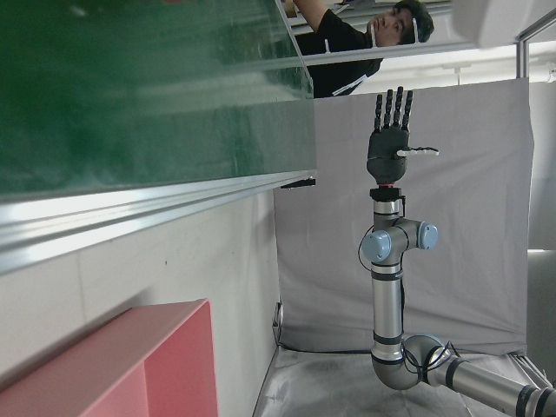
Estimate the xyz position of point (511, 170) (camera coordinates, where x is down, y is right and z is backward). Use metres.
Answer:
(-0.136, 0.835, -1.441)

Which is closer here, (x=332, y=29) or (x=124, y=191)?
(x=124, y=191)

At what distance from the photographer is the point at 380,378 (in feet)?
3.747

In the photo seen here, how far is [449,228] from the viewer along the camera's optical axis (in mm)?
1503

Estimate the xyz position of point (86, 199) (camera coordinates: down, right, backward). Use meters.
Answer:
(-0.003, -0.067, -0.139)

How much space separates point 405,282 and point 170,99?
58.79 inches

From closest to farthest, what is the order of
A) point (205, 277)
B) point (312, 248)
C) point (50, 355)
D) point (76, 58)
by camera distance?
1. point (76, 58)
2. point (50, 355)
3. point (205, 277)
4. point (312, 248)

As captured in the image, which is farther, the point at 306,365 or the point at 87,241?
the point at 306,365

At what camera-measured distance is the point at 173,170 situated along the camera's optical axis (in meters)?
0.210

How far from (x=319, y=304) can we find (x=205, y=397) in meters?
1.129

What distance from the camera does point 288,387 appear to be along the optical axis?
4.307 ft

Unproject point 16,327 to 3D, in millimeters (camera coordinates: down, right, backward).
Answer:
(105, -233, -353)

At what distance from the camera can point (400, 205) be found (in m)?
1.166

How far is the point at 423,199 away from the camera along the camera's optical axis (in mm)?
1509

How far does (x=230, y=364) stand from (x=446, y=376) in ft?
1.994

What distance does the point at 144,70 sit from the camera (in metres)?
0.183

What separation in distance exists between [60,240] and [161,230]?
1.710 ft

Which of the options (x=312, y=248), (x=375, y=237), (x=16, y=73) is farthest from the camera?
(x=312, y=248)

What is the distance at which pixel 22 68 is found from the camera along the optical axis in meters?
0.113

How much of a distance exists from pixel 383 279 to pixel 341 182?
56.2 centimetres

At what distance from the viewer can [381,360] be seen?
1.112 meters

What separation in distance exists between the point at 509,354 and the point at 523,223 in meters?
0.503

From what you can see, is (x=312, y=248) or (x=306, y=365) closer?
(x=306, y=365)
